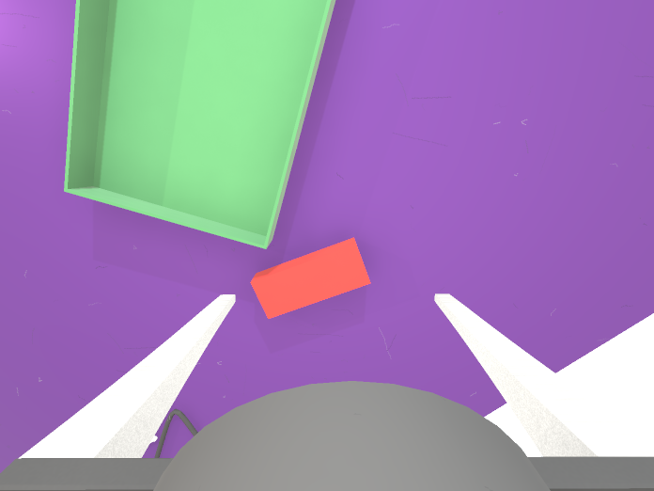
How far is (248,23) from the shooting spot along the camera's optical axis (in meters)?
0.200

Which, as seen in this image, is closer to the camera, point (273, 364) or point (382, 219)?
point (382, 219)

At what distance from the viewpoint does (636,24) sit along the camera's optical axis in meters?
0.203

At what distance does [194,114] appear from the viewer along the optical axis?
217 mm

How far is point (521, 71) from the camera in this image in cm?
21.1

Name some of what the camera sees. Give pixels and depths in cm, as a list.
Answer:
- block [310, 278]: 23.5 cm
- tray [193, 102]: 21.4 cm

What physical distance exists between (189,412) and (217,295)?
0.133 m

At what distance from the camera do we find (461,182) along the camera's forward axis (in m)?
0.234

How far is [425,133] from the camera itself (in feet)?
0.732

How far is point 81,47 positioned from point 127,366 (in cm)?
25.9

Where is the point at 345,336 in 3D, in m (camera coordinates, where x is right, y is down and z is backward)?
(0.017, 0.083, -0.273)

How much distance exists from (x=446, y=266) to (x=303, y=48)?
201 mm

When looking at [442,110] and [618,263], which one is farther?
[618,263]

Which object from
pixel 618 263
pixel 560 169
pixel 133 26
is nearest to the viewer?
pixel 133 26

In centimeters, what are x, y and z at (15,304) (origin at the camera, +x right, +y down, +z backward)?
(-27.4, 5.2, -26.3)

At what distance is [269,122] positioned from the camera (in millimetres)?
218

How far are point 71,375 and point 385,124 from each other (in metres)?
0.363

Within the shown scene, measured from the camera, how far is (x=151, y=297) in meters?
0.261
